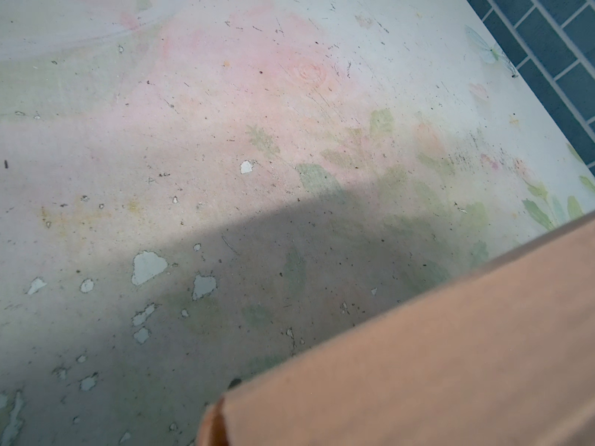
- What distance separates the point at x=198, y=416 from the camera? Report lengths in metres.
- 0.128 meters
- How far away from the viewer does the point at x=165, y=182 sit? Report lengths in metres.
- 0.176 meters
- Let me know the depth of the point at x=94, y=76. Report lengths in metres.
- 0.191 meters
